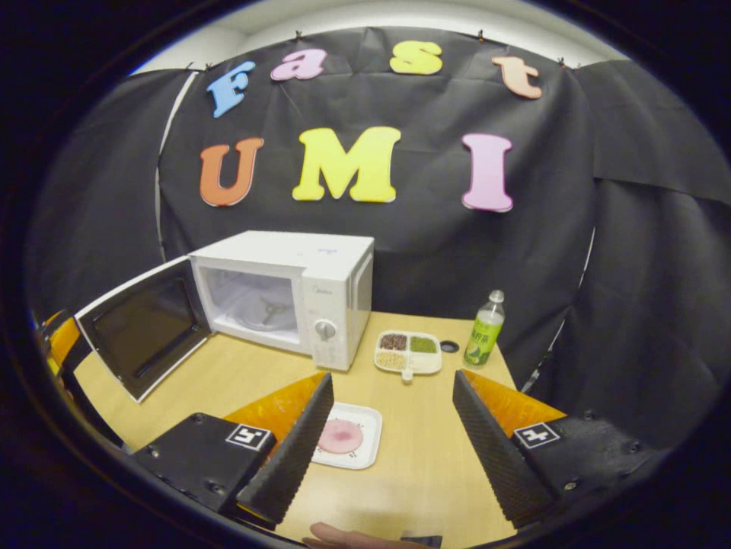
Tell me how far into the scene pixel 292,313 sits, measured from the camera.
Around 58.5 centimeters
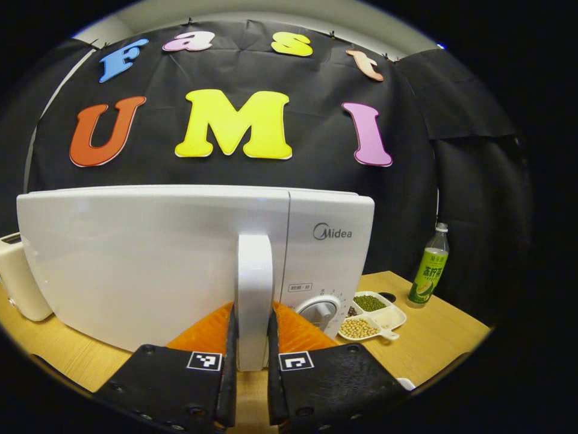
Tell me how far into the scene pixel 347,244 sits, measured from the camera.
Around 13.9 centimeters
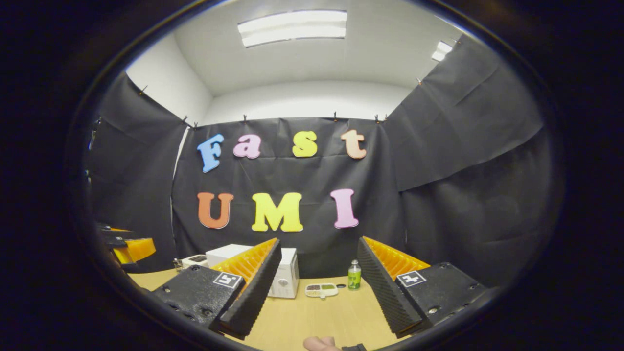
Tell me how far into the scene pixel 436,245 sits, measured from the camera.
Around 58.6 centimeters
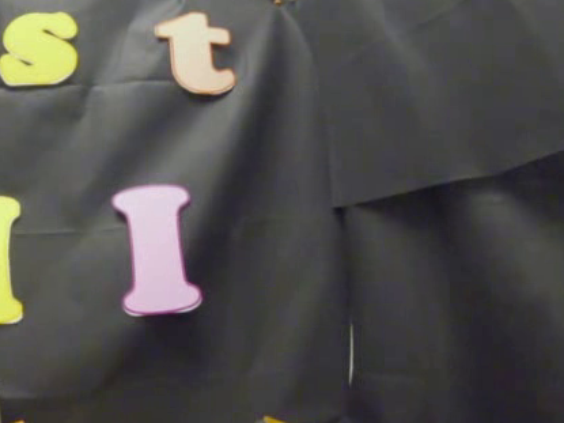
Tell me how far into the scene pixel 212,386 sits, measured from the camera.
Around 83.3 centimeters
